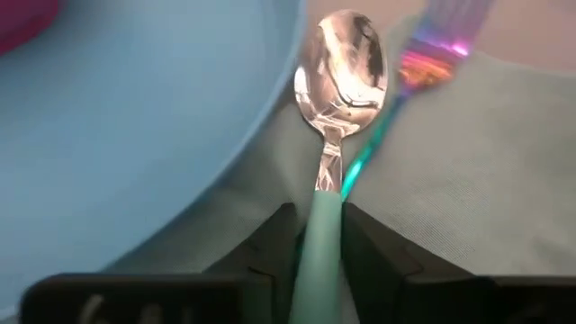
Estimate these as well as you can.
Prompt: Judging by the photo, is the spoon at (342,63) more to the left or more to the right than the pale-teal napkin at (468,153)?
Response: left

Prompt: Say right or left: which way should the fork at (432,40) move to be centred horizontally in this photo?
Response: left

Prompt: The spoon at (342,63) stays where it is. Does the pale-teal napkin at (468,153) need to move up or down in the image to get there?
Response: up

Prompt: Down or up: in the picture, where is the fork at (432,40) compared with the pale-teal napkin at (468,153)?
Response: up

